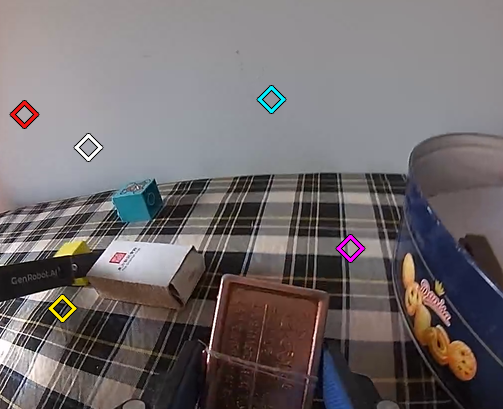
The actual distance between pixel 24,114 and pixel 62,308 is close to 34 cm.
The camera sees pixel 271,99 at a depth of 30 cm.
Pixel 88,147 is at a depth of 37 cm.
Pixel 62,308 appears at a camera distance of 20 cm.
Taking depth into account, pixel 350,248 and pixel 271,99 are 18 cm apart.
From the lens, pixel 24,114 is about 36 cm away.
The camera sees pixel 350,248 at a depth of 21 cm.
